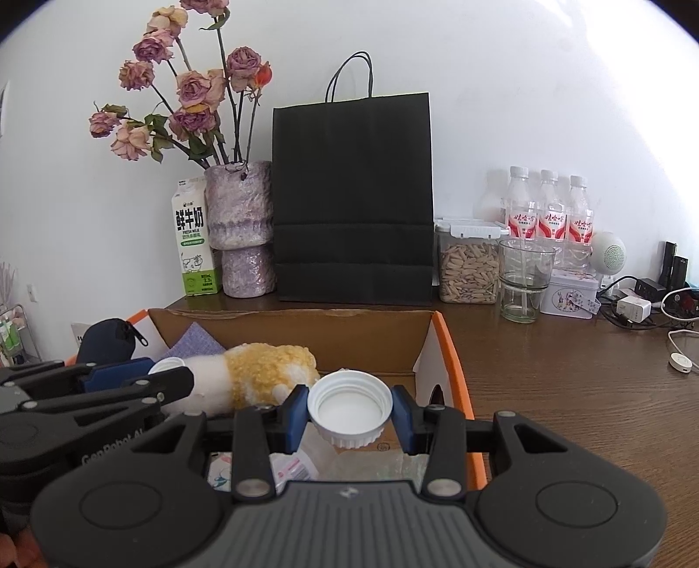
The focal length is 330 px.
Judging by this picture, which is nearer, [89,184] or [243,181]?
[243,181]

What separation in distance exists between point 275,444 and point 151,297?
857 millimetres

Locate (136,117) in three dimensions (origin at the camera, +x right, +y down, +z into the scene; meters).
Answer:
(-0.543, -0.503, 0.574)

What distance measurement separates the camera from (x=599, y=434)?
0.21 meters

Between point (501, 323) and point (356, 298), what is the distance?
23.1 centimetres

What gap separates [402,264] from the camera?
0.49 metres

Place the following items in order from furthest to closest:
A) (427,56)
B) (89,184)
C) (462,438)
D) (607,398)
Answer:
1. (89,184)
2. (427,56)
3. (607,398)
4. (462,438)

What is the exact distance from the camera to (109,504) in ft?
0.13

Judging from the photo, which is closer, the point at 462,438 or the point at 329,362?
the point at 462,438

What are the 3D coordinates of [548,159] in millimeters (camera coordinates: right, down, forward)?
(365, -288, 467)

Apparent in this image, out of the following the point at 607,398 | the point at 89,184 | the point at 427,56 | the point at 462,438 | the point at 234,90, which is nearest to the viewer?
the point at 462,438

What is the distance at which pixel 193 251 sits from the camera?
575 mm

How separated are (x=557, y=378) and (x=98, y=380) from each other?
15.80 inches

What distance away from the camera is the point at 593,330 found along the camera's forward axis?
15.24 inches

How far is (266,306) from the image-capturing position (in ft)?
1.76

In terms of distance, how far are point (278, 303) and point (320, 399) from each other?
0.43 metres

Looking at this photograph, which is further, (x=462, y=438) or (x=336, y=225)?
(x=336, y=225)

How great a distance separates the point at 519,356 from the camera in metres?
0.34

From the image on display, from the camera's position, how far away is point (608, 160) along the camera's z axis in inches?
16.89

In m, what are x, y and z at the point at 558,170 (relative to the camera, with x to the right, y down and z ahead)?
(0.388, -0.270, 0.469)

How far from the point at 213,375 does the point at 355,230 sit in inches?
13.19

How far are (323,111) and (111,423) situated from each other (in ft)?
1.66

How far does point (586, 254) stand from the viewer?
473 mm
